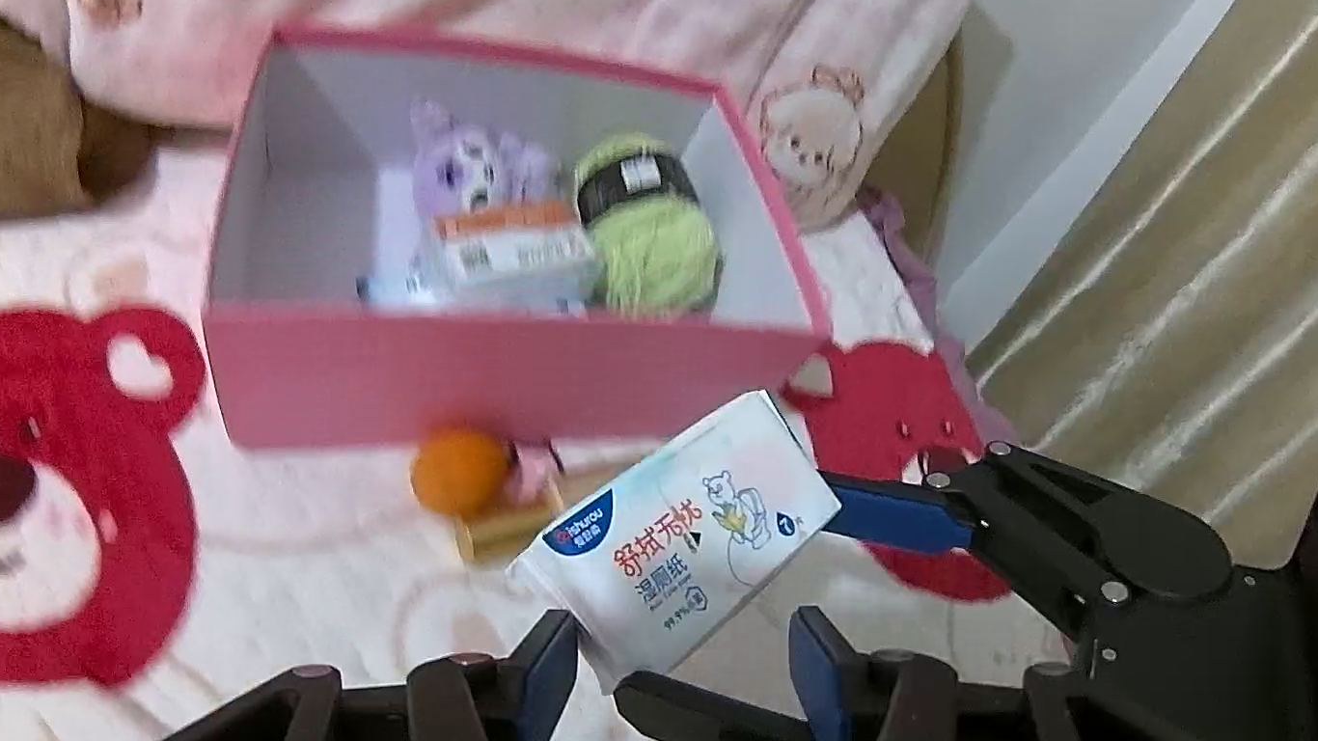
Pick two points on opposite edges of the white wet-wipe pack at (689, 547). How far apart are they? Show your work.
Physical span ≈ 4.0 cm
Endpoints: (629, 469), (738, 609)
Span in the image = √((738 − 629)² + (609 − 469)²) = 177 px
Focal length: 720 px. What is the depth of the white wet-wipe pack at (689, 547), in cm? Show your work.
Distance from the camera = focal length × physical span / span in the image = 720 × 4.0 / 177 = 16.3 cm
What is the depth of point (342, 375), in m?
0.27
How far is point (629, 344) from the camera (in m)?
0.30
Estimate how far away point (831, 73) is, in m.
0.45
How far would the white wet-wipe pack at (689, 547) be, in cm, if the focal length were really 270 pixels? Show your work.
Distance from the camera = focal length × physical span / span in the image = 270 × 4.0 / 177 = 6.1 cm
